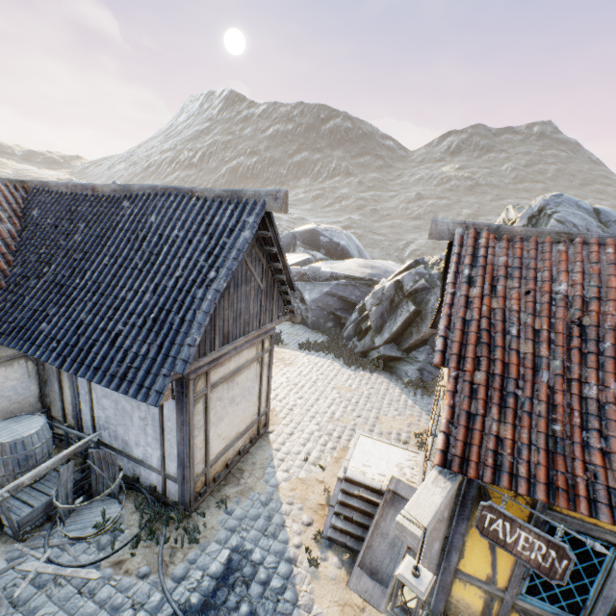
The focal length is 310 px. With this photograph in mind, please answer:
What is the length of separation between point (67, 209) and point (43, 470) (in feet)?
18.2

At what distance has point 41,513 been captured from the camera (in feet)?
18.0

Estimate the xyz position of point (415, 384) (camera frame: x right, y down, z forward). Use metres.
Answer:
(4.10, 2.92, 11.77)

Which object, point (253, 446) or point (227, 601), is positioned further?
point (253, 446)

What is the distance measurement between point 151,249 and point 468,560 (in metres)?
7.08

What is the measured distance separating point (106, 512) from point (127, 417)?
1736mm

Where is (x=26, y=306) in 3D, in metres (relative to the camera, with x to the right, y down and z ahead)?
(-5.48, -0.03, 6.00)

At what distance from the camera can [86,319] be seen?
544cm

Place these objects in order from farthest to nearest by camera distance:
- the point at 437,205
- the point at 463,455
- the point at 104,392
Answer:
1. the point at 437,205
2. the point at 104,392
3. the point at 463,455

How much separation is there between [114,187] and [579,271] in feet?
29.5

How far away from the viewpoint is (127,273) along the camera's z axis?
566cm

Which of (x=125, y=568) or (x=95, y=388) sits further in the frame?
(x=95, y=388)

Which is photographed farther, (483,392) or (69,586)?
(69,586)

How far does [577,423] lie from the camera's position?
3619mm

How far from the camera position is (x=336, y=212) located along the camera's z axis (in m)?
62.9

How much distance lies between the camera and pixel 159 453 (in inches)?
235

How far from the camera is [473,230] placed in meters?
5.11

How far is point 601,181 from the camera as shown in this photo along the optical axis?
7900 cm

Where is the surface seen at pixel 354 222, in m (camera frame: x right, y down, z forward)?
(8.28, -15.12, 54.66)

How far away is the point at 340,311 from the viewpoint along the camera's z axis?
1722cm

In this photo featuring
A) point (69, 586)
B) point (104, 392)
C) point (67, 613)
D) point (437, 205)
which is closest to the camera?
point (67, 613)

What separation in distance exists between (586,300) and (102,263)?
8125 mm

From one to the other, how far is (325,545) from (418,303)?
31.7 ft
